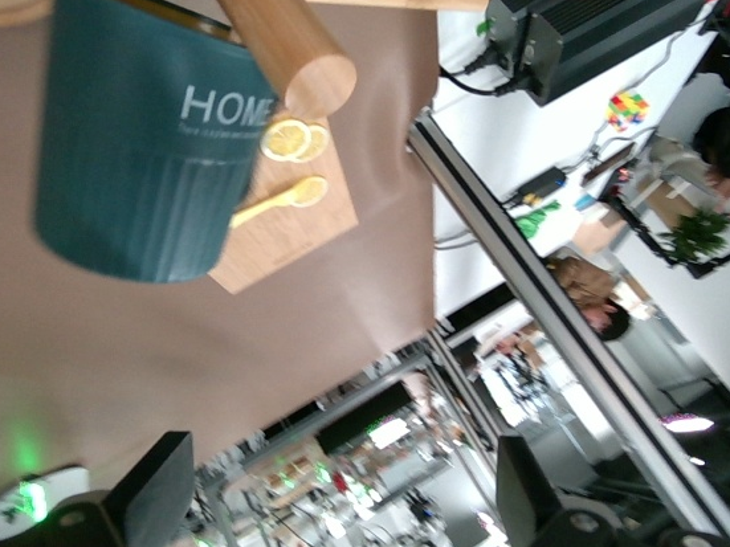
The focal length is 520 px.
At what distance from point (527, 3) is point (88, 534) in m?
0.630

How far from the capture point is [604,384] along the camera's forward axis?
560 mm

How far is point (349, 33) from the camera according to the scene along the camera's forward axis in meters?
0.528

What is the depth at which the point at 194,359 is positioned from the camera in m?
1.014

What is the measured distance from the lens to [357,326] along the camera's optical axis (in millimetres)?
1391

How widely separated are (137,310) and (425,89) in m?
0.516

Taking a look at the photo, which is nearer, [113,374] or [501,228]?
[501,228]

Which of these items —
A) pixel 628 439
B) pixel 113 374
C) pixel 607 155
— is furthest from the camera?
pixel 607 155

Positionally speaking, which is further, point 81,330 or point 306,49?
point 81,330

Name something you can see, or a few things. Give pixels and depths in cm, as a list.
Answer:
- cup [137, 145]: 17.3 cm
- post [276, 25]: 15.0 cm

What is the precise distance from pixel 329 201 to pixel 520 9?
13.84 inches

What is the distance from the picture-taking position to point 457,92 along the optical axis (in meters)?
0.739

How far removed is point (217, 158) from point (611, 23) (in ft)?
1.784

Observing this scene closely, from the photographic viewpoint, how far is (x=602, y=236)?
5.601 feet

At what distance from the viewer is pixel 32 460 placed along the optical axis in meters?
1.014

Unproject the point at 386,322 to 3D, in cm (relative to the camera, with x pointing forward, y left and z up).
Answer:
(150.1, -6.2, -14.3)

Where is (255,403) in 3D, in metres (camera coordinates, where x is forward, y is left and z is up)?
(1.516, 0.322, -0.380)

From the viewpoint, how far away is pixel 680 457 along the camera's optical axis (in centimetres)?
52.4
